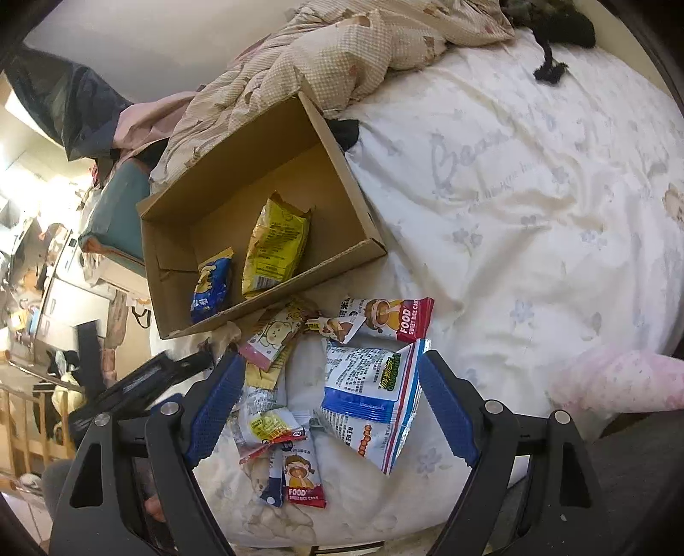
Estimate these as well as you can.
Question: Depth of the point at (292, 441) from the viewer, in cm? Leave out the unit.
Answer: 21.9

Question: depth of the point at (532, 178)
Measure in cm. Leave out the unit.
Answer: 19.5

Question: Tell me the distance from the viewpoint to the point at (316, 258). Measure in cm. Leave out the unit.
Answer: 30.4

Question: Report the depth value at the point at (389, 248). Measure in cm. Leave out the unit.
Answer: 26.9

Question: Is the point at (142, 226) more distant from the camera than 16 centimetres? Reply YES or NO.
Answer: YES

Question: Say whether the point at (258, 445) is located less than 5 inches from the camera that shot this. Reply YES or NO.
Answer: NO

